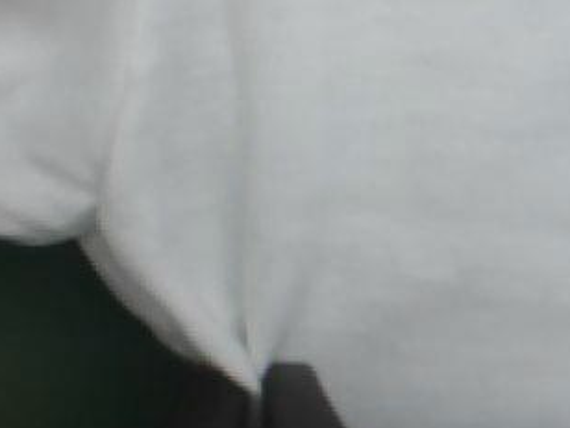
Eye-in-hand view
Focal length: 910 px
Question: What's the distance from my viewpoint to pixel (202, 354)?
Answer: ~11.8 centimeters

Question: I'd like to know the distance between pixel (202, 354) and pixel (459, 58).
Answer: ~5.1 centimeters

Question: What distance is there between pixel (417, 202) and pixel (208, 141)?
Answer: ~2.9 centimeters

